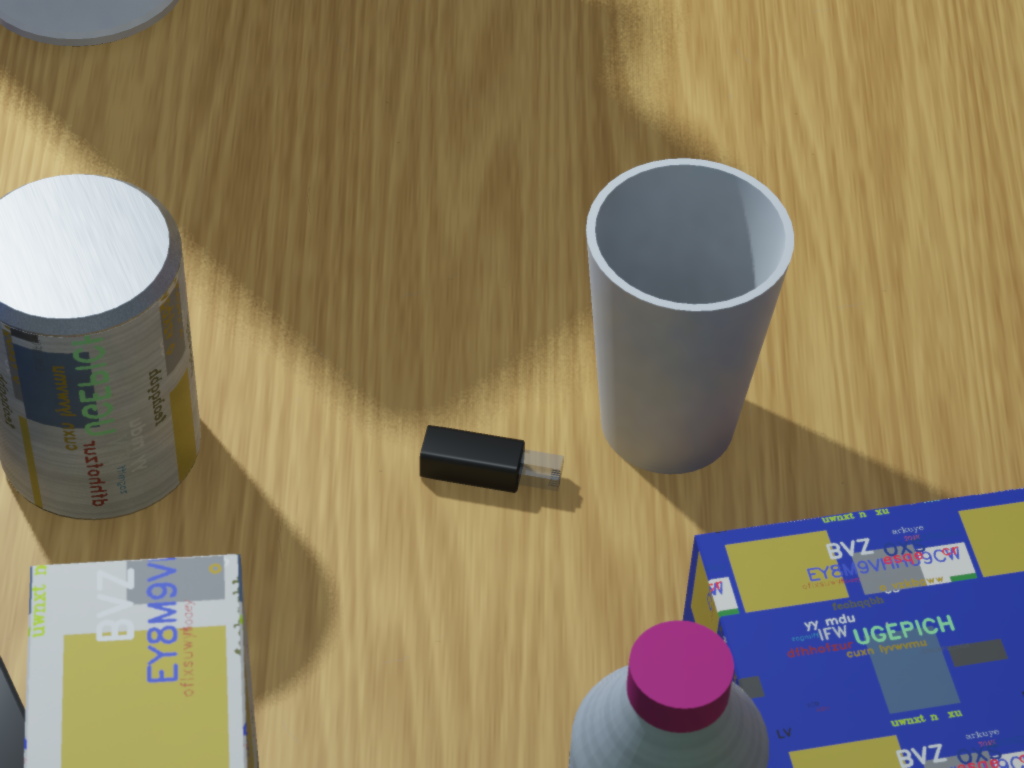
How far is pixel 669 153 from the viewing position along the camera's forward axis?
3.488ft

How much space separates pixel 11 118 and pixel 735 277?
322 millimetres

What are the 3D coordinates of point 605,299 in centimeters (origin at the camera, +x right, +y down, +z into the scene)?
(3.2, -2.9, 89.2)

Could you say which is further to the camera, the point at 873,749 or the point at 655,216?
the point at 655,216

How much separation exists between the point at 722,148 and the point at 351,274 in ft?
0.548

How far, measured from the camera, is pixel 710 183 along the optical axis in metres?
0.918

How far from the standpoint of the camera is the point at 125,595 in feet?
2.363

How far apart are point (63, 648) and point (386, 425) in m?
0.276

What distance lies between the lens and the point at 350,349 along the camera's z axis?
99.1 centimetres

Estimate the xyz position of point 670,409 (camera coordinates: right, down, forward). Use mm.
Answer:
(56, 9, 921)

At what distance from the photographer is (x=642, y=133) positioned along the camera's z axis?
3.511 ft

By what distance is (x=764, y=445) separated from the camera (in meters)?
0.967

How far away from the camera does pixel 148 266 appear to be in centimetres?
86.7

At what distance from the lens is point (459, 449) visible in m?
0.943

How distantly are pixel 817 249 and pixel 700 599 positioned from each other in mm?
208

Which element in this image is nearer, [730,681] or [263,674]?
[730,681]
